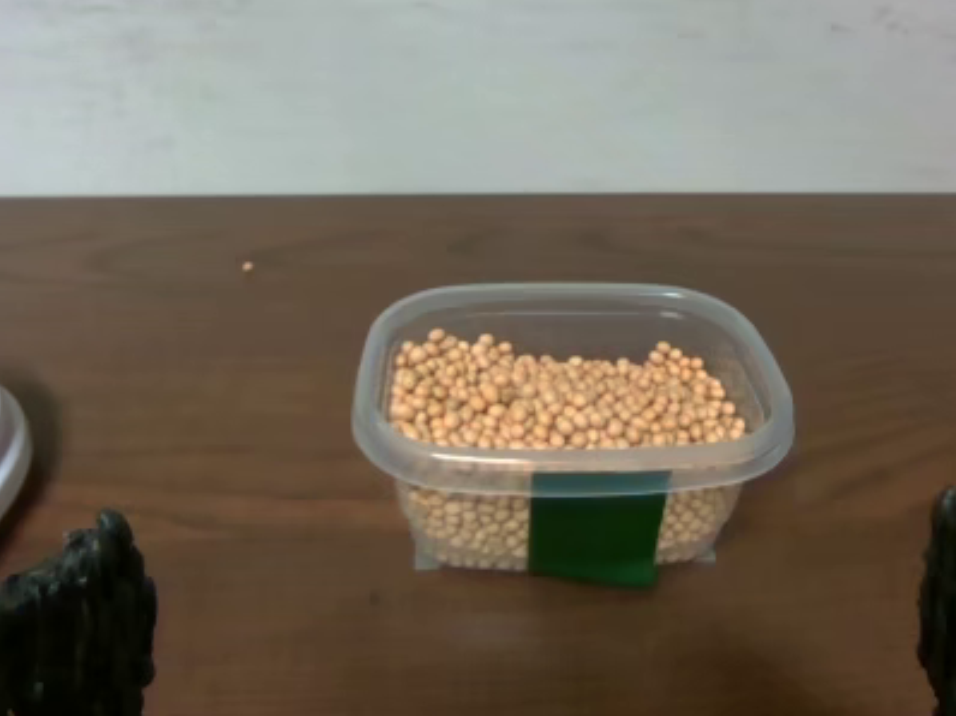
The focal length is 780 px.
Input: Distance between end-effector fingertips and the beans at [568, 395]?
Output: ~0.218 m
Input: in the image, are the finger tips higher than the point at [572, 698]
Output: yes
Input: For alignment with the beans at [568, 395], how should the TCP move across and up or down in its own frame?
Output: right by 0.019 m / down by 0.088 m
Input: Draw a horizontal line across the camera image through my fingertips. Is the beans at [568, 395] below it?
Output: no
